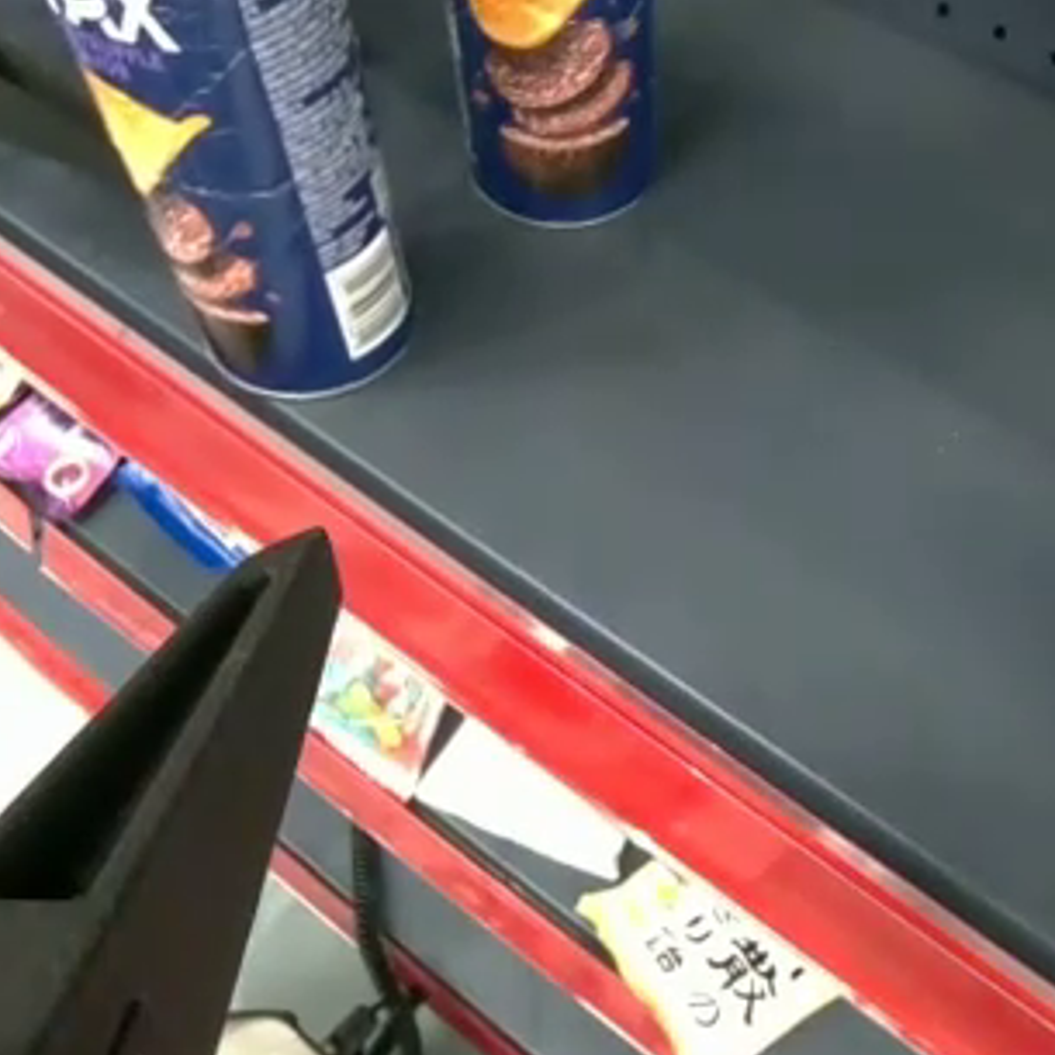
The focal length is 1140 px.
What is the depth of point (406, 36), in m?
0.435
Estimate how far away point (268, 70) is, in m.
0.246
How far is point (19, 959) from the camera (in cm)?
7.1
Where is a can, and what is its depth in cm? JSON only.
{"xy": [219, 67], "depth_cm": 24.1}
